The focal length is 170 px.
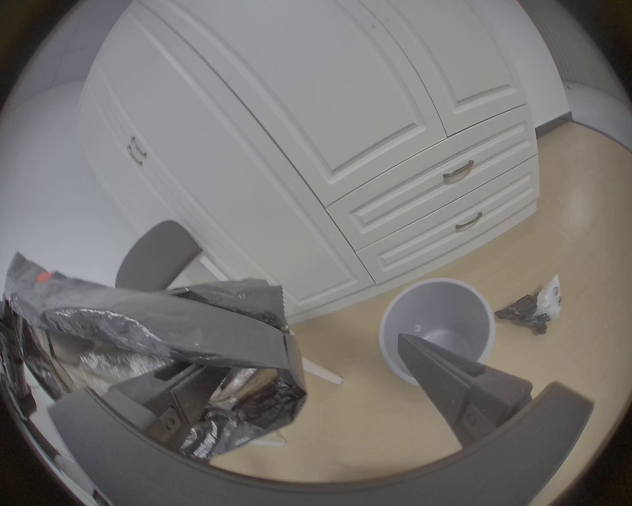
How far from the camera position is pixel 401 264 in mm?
576

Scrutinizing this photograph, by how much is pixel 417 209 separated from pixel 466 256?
1.066 feet

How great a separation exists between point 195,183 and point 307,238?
413 mm

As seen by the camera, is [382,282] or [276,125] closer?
[276,125]

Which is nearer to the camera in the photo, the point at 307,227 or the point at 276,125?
the point at 276,125

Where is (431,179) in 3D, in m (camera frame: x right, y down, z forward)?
(0.321, -0.206, 0.396)

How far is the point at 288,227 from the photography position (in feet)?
1.741

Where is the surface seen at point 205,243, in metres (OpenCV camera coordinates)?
(-0.430, -0.041, 0.596)

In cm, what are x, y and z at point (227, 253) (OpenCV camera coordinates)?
(-34.0, -0.2, 61.7)

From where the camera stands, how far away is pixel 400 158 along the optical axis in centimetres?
37.9

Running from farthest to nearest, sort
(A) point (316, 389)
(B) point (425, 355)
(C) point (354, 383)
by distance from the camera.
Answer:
(A) point (316, 389), (C) point (354, 383), (B) point (425, 355)

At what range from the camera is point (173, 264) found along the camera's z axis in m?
0.508

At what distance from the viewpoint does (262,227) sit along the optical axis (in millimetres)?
538

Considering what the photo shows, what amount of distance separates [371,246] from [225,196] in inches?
19.48

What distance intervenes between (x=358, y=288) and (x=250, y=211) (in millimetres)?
495

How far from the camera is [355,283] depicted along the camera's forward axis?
0.655 meters

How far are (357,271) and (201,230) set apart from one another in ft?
1.986

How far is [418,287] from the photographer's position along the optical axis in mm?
357

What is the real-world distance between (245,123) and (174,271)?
0.546m

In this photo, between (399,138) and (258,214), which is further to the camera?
(258,214)

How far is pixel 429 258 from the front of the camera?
0.549 metres

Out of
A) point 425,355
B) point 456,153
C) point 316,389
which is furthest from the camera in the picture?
point 316,389

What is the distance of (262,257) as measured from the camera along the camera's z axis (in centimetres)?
61.2
